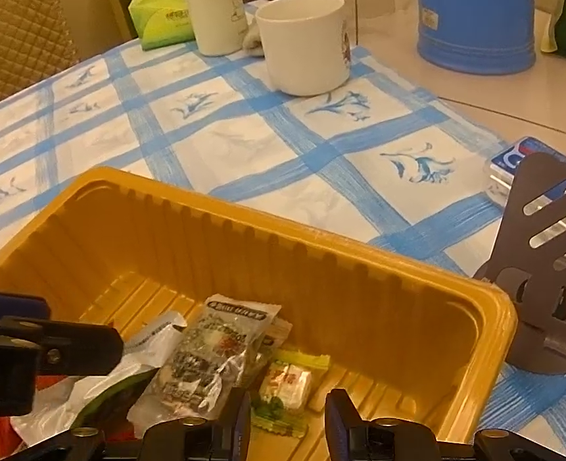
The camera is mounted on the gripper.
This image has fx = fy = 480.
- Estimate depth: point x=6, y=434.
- 22 centimeters
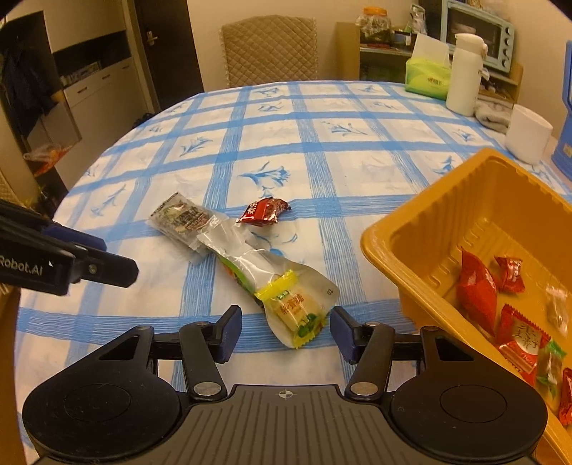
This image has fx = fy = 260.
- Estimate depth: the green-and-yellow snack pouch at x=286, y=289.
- 17 centimeters
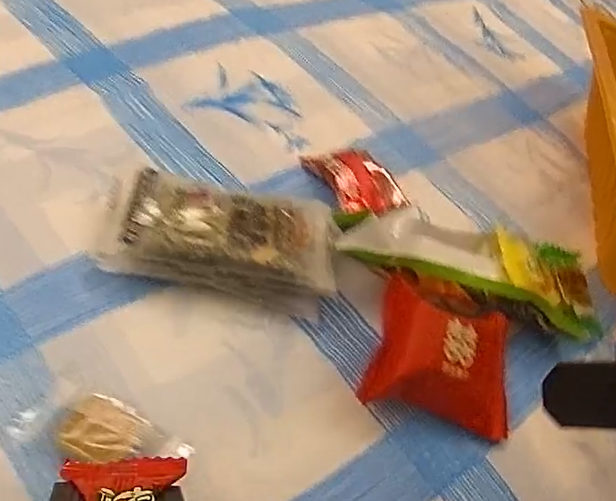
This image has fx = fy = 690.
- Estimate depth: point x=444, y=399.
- 23 centimeters
